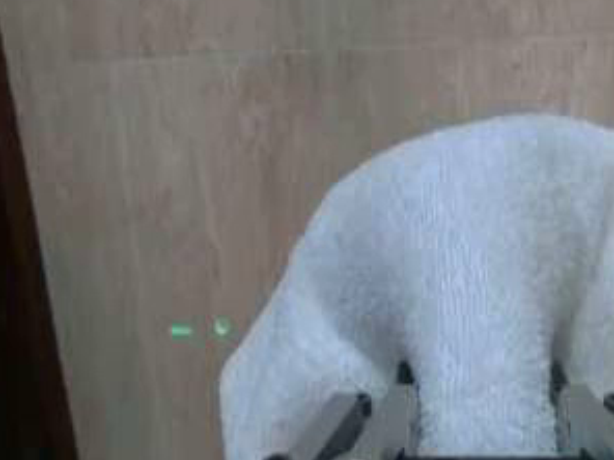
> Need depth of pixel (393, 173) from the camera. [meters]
Roughly 0.216 meters.
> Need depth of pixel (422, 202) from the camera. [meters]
Roughly 0.207 meters.
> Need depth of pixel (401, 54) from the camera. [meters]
Roughly 0.423 meters.
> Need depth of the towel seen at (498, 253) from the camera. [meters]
Roughly 0.193 meters.
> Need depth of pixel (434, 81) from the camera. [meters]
Roughly 0.422 meters.
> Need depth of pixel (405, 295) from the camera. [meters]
Roughly 0.204 meters.
